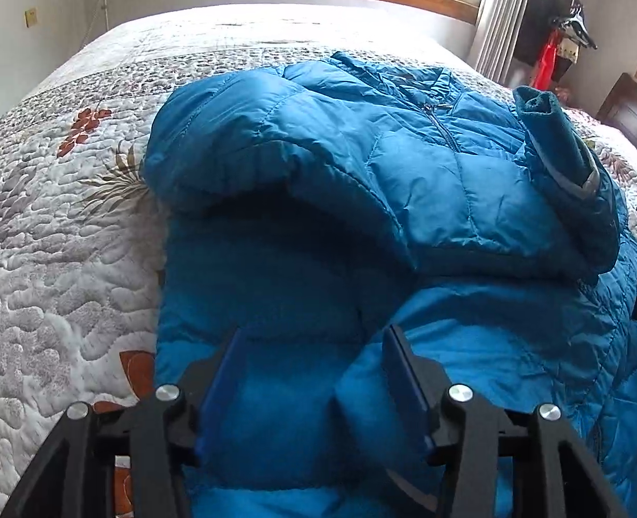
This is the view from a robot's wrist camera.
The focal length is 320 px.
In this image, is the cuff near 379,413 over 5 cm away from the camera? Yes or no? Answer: Yes.
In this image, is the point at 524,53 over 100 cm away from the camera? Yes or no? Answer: Yes.
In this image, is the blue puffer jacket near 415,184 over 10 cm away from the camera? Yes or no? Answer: Yes.
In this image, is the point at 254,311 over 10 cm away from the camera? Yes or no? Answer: Yes.
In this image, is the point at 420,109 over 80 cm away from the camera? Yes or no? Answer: No.
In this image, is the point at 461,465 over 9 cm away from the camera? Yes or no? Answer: No.
